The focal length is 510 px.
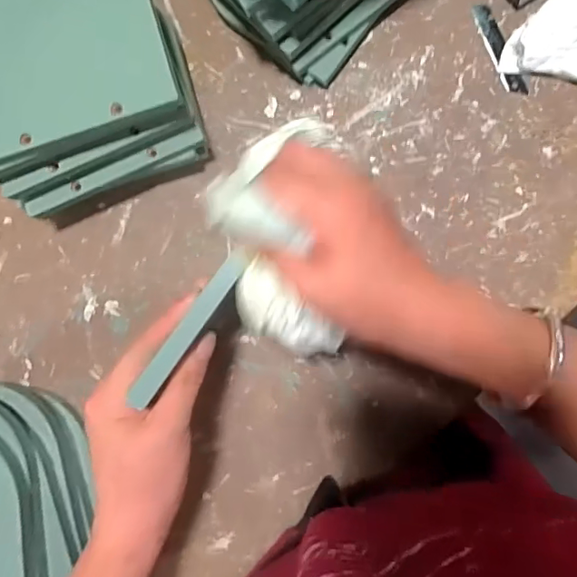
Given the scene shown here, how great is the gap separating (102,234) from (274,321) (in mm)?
242

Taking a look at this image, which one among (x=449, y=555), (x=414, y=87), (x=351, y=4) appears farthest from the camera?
(x=414, y=87)

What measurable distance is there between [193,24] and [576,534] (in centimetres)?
48.6

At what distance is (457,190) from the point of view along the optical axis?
42.8 centimetres

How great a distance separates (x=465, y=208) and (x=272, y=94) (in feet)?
0.674

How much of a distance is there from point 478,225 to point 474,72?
0.474 feet

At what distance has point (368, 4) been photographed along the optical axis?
0.405 meters

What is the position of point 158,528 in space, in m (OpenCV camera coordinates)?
(-0.069, 0.126, 0.327)

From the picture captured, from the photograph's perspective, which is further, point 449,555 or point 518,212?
point 518,212

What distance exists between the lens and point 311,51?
40.8 cm

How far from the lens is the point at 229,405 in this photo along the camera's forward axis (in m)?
0.450

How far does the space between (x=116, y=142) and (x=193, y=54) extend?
5.73 inches

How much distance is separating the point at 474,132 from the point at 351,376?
0.775 ft

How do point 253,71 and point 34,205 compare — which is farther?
point 253,71

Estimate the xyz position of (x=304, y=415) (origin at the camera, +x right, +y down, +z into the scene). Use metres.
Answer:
(0.016, 0.096, 0.442)

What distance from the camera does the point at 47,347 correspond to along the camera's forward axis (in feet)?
1.562

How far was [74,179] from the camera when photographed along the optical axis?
1.318ft

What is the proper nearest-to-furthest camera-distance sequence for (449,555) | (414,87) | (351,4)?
(449,555) → (351,4) → (414,87)

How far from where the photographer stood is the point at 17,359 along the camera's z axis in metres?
0.477

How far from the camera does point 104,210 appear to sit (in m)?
0.472

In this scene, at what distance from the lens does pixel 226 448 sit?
1.475 ft

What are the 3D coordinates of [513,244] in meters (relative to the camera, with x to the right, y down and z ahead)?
(0.193, -0.039, 0.419)

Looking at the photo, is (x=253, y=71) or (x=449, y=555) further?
(x=253, y=71)
